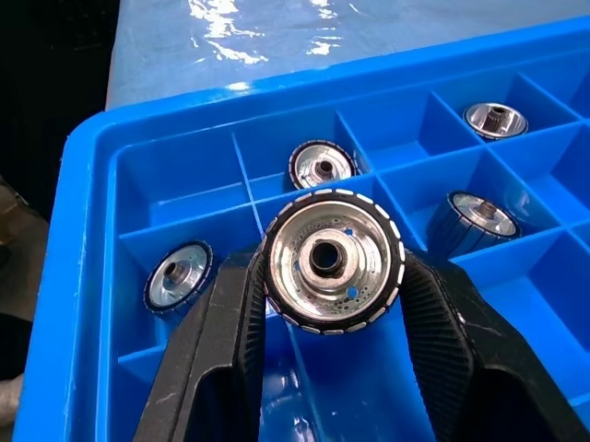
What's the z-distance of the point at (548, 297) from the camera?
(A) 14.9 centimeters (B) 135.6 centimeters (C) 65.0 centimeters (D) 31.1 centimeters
(A) 14.9 centimeters
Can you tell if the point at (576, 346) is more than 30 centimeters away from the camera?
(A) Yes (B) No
(B) No
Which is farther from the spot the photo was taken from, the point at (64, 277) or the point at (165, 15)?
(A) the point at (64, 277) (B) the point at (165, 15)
(B) the point at (165, 15)
